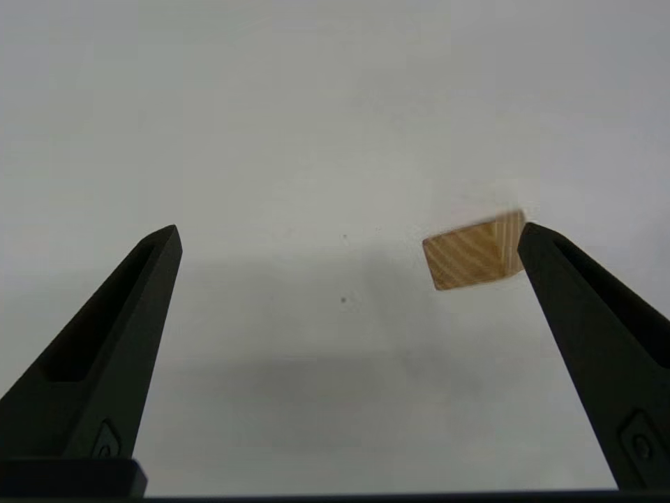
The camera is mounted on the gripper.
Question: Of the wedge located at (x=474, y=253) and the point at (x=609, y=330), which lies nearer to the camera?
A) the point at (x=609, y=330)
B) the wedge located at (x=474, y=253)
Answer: A)

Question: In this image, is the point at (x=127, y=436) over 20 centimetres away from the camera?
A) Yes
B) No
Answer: B)

